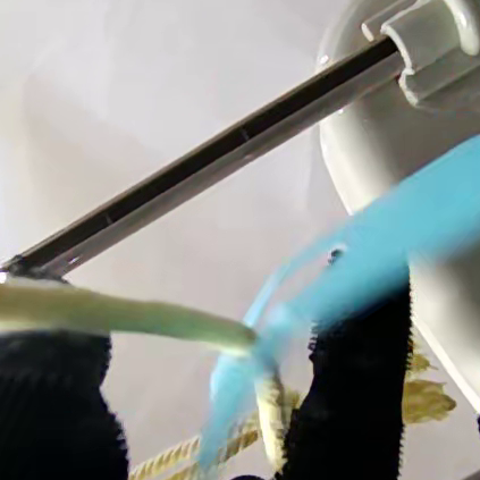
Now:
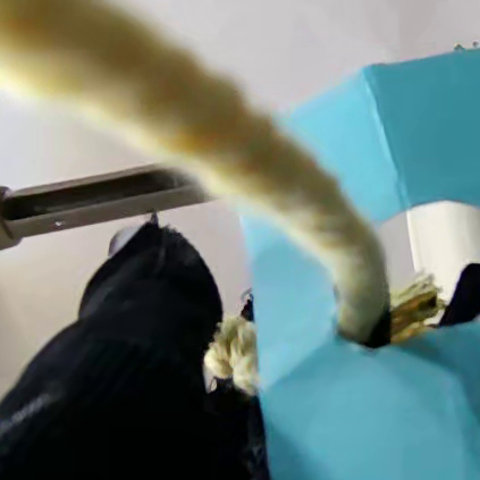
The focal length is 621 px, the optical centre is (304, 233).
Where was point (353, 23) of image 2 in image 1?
[273, 42]
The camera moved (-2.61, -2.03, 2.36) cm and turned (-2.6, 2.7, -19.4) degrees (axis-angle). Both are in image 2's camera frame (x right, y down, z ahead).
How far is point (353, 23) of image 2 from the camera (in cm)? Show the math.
Same point in image 1: (273, 42)
Lens distortion: small
Corrected for the turn = (273, 42) rotated by (2.6, -2.7, 19.4) degrees = (315, 7)
Parallax in x = 315 − 353 = -38 px
Pixels from centre = 315 − 304 = 11 px
Depth = (focal length × move right − pixels from centre × move ahead) ÷ parallax = (621 × (-2.61) − 11 × 2.36) ÷ (-38) = (-1620.81 − 25.96) ÷ (-38) = -1646.77 ÷ (-38) = 43.3 cm
